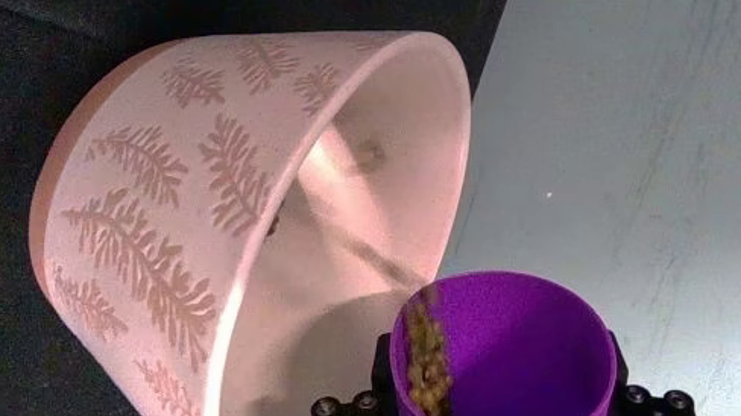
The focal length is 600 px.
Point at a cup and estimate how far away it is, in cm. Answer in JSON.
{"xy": [532, 354], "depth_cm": 16.5}
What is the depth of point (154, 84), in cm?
15.0
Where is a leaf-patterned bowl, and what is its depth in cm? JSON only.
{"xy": [248, 193], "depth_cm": 11.7}
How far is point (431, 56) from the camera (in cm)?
17.4
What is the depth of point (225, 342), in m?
0.113
